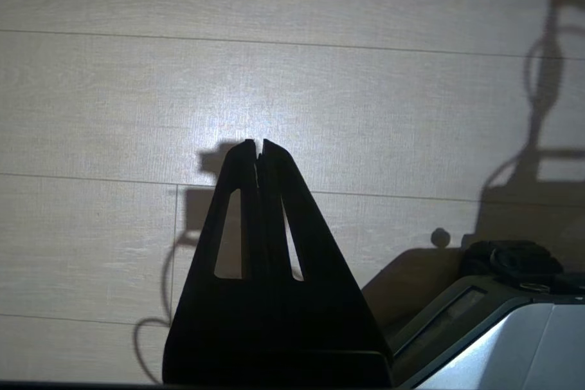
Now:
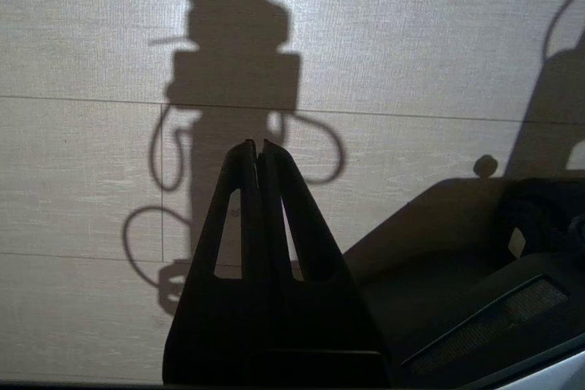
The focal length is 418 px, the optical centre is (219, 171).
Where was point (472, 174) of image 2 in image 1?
[431, 244]
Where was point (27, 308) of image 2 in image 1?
[39, 375]
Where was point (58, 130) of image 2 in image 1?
[94, 204]
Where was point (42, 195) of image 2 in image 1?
[72, 261]
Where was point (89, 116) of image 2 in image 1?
[119, 193]
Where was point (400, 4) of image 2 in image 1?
[353, 112]
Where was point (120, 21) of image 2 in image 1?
[150, 123]
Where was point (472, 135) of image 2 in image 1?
[425, 211]
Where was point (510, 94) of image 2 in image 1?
[448, 179]
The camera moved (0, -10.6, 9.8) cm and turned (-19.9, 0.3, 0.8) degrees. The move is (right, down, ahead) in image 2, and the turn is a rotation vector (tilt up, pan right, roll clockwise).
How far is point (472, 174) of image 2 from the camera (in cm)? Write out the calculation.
Same point in image 1: (431, 244)
Lens distortion: small
With the camera's turn undone = (431, 244) rotated by (19.9, -0.3, -0.8) degrees = (429, 94)
Disparity in y = 94 - 174 = -80 px
Pixels from centre = 94 - 171 = -77 px
Depth = (focal length * move down - pixels from centre * move ahead) / disparity = (418 * (-10.6) - (-77) * 9.8) / (-80) = (-4430.8 - (-754.6)) / (-80) = -3676.2 / (-80) = 46.0 cm
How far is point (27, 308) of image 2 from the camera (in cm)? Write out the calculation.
Same point in image 1: (39, 375)
Lens distortion: small
With the camera's turn undone = (39, 375) rotated by (19.9, -0.3, -0.8) degrees = (56, 218)
Disparity in y = 218 - 308 = -90 px
Pixels from centre = 218 - 171 = 47 px
Depth = (focal length * move down - pixels from centre * move ahead) / disparity = (418 * (-10.6) - 47 * 9.8) / (-90) = (-4430.8 - 460.6) / (-90) = -4891.4 / (-90) = 54.3 cm
